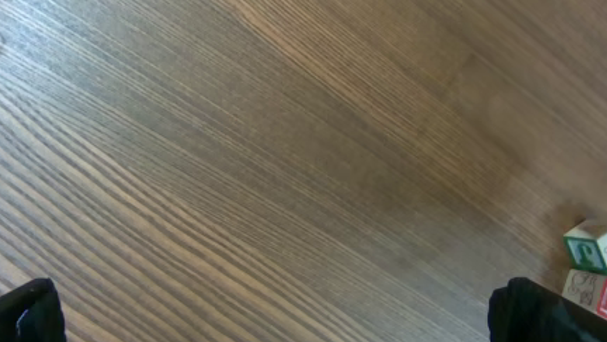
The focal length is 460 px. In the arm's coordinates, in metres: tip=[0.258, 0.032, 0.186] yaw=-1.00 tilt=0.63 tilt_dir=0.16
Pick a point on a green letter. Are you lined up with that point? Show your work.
Green letter: pixel (593, 247)
Where the gripper would land if lowered straight down: (192, 229)
Error right in the picture ≈ 0.300 m
Error up in the picture ≈ -0.016 m
Picture right, in the arm's axes = (cos(yaw), sin(yaw)) = (cos(-1.00), sin(-1.00)) = (0.540, -0.841)
Picture up, in the arm's axes = (-sin(yaw), cos(yaw)) = (0.841, 0.540)
Move = error right × picture right + error up × picture up = 0.300 × (0.540, -0.841) + (-0.016) × (0.841, 0.540) = (0.149, -0.261) m
Target = tip + move = (0.258, 0.032) + (0.149, -0.261) = (0.407, -0.229) m
Length of the move = √(0.149² + (-0.261)²) = 0.301 m
Lined up (within 0.02 m)? 0.301 ≥ 0.02, so no
